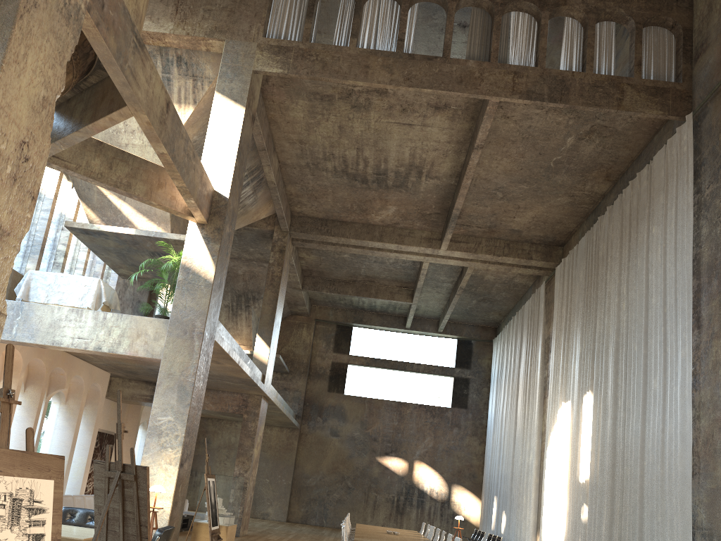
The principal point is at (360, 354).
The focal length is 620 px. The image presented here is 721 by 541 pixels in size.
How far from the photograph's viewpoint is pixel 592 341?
14.3 metres

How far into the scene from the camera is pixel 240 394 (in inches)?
683

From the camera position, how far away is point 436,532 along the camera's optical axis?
42.8 feet

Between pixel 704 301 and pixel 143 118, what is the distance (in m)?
8.73

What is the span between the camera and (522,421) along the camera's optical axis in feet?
65.9

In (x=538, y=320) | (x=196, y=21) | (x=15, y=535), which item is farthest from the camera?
(x=538, y=320)

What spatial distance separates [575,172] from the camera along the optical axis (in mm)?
14334

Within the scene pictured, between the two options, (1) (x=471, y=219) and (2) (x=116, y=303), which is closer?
(2) (x=116, y=303)

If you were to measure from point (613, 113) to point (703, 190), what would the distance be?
2.18 m

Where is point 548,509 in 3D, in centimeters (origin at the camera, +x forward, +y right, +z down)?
(1610, 490, 404)

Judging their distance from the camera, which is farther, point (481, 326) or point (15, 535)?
point (481, 326)

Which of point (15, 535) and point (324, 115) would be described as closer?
point (15, 535)

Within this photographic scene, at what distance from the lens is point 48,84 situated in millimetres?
3950

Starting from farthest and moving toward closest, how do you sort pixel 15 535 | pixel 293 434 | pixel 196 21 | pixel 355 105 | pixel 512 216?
pixel 293 434, pixel 512 216, pixel 355 105, pixel 196 21, pixel 15 535

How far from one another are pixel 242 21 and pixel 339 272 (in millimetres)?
11876

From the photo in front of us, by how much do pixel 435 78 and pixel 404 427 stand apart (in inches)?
685

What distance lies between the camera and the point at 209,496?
32.1 ft

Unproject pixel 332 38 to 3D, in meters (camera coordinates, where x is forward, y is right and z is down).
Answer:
(17.12, -0.77, -8.73)

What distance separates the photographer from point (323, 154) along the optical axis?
1497 centimetres

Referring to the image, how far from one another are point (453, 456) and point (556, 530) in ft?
36.7

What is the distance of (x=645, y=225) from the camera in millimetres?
12156

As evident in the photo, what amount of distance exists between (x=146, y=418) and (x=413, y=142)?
12466 mm

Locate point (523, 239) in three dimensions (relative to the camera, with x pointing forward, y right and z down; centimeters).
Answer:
(1822, 480, -337)
